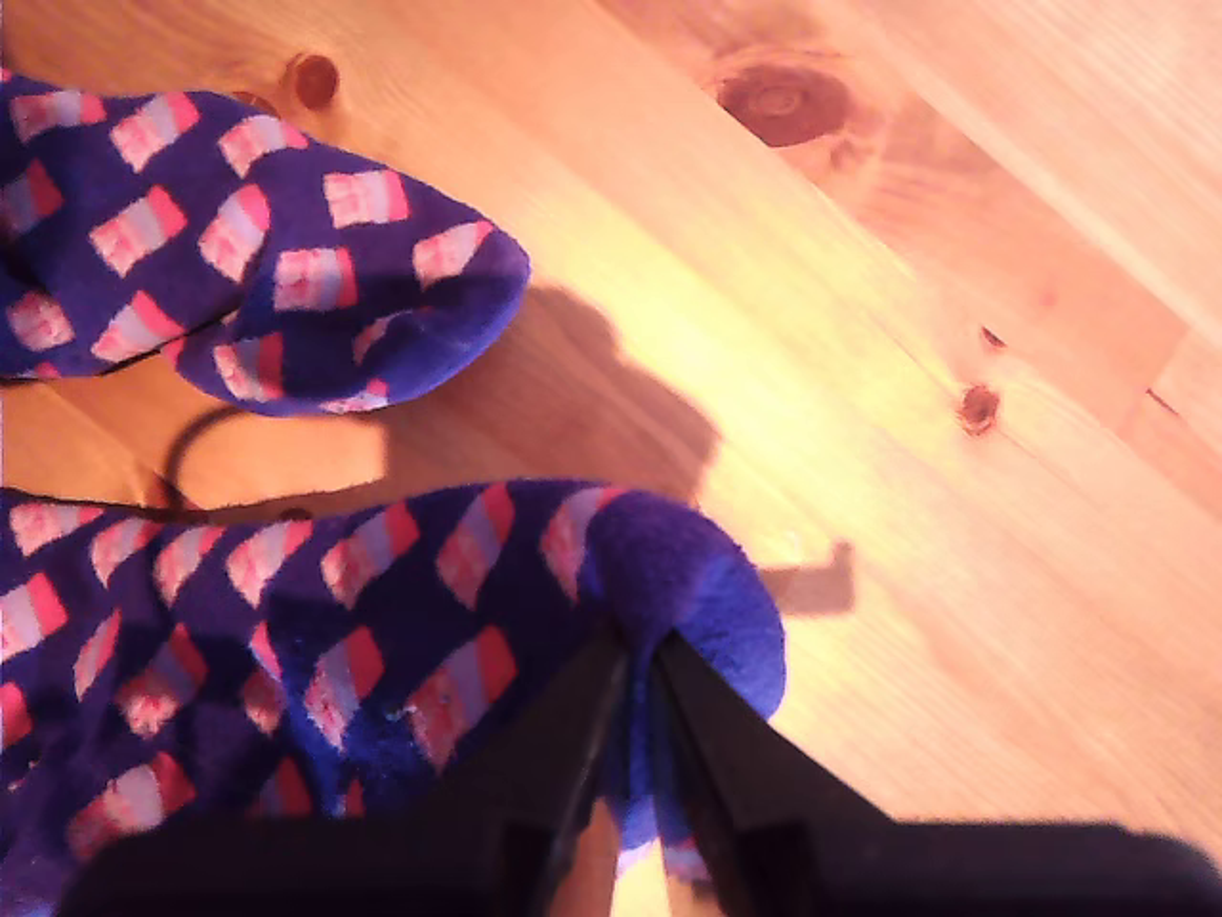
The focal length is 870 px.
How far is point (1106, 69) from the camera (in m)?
0.288
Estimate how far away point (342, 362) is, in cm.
21.2
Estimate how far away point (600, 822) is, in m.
0.098
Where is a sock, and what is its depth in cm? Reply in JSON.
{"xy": [302, 277], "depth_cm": 20.8}
